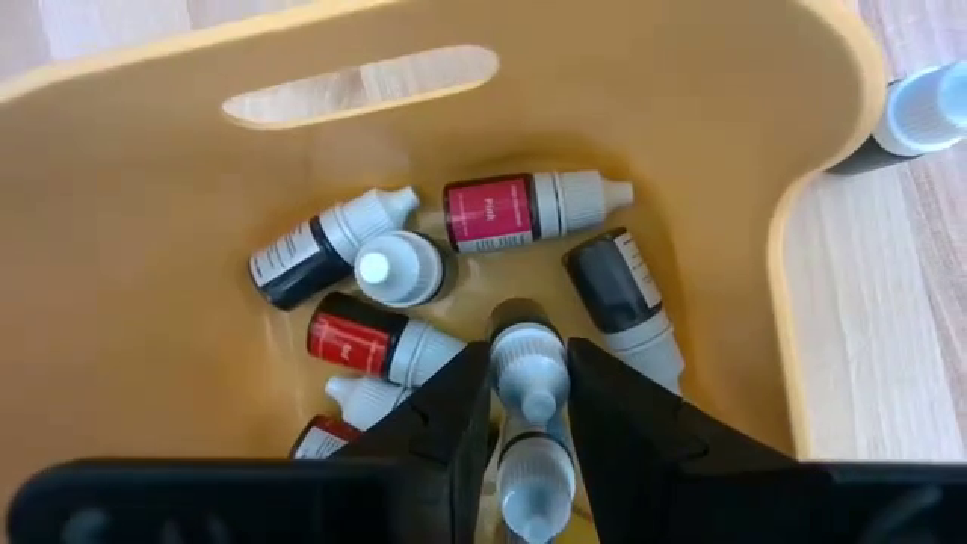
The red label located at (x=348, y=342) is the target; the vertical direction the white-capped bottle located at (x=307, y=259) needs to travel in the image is down.
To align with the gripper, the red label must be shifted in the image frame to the right.
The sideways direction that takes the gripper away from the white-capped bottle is right.
